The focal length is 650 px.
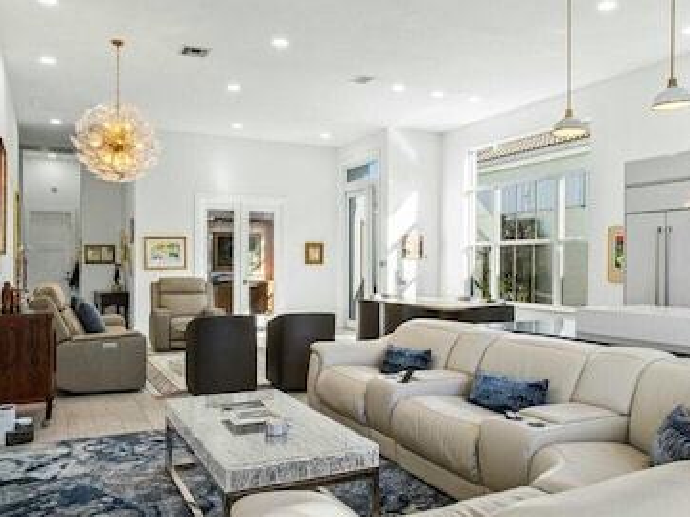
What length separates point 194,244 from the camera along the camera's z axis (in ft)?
33.9

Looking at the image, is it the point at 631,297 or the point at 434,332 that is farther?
the point at 631,297

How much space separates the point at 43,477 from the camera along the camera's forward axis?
3751mm

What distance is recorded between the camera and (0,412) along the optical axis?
4454mm

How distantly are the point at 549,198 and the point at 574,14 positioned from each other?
3205 mm

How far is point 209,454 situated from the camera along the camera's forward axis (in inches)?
110

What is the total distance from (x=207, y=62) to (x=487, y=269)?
15.7ft

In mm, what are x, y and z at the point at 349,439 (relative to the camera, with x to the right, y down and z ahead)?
(24, 848, 3012)

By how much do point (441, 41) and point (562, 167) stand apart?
9.12ft

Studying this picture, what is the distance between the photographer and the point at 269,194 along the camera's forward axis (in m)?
11.0

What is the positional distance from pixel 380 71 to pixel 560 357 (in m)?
4.45

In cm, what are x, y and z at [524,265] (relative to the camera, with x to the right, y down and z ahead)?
(241, 9, 865)

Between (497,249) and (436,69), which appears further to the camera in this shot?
(497,249)

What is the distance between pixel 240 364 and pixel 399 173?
496 cm

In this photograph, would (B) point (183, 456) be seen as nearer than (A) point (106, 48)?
Yes

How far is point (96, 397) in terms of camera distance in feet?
19.7

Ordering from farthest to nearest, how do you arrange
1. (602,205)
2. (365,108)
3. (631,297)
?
(365,108)
(602,205)
(631,297)

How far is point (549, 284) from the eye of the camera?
8.22m

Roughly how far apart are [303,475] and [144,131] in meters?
4.77

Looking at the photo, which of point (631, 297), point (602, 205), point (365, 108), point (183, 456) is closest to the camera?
point (183, 456)

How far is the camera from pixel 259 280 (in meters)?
10.9

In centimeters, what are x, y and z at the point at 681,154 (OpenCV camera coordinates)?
(294, -91, 563)

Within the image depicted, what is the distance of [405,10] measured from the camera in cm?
535
